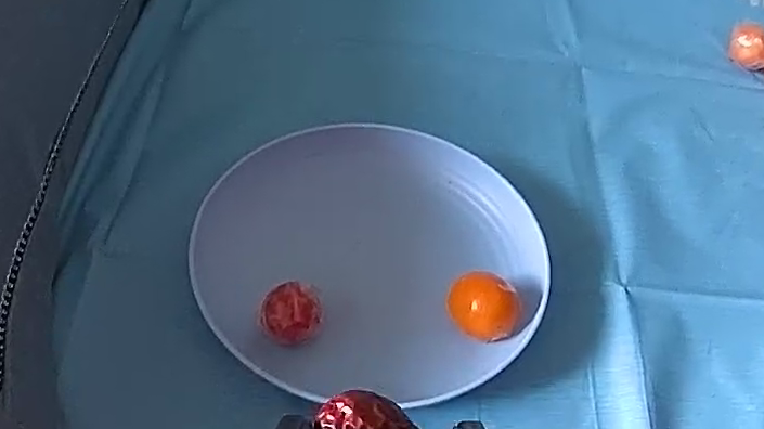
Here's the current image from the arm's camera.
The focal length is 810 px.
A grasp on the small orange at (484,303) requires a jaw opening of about 4 cm.
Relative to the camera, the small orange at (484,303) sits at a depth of 42 cm.
